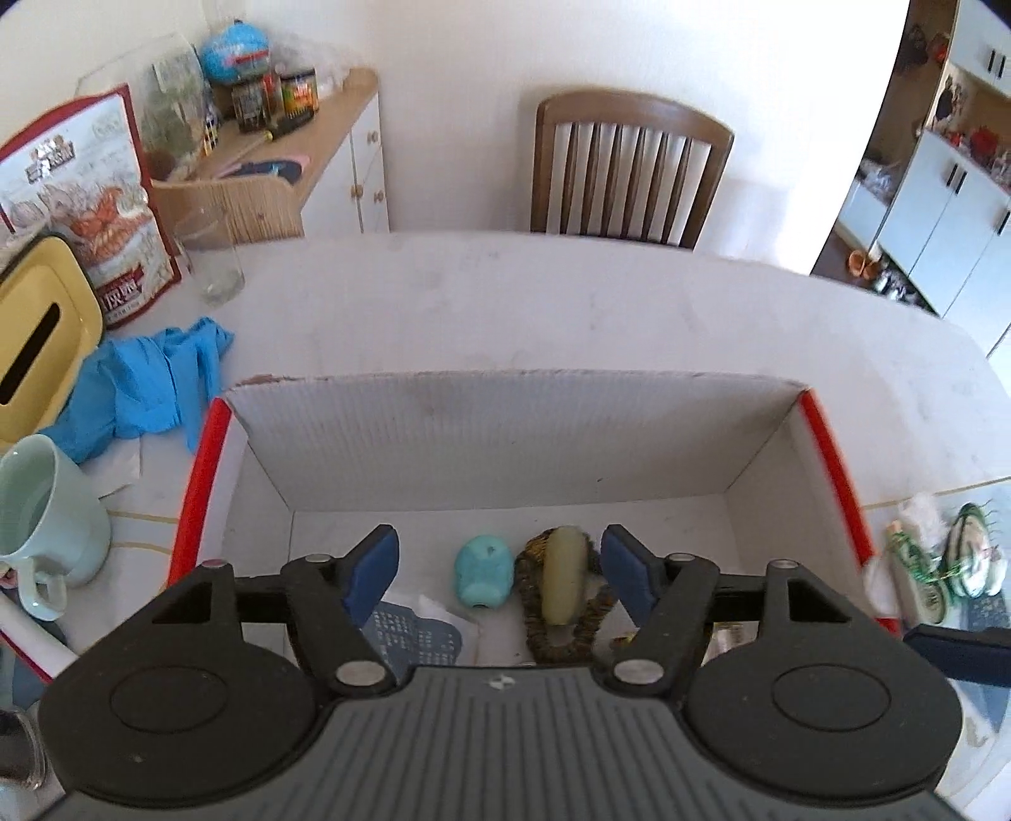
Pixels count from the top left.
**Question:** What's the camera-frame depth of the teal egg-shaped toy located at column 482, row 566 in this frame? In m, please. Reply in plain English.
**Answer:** Along the camera's viewing axis, the teal egg-shaped toy located at column 482, row 566 is 0.227 metres out.

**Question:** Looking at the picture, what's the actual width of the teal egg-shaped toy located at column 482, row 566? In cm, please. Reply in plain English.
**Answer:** The span of the teal egg-shaped toy located at column 482, row 566 from edge to edge is 2.9 centimetres.

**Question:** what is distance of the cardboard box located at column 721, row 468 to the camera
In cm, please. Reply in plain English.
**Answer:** From the lens, the cardboard box located at column 721, row 468 is about 25.3 centimetres away.

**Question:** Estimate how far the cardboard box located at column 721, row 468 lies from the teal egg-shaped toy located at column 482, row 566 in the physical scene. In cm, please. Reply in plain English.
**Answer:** The vector from the teal egg-shaped toy located at column 482, row 566 to the cardboard box located at column 721, row 468 has a length of 14.6 centimetres.

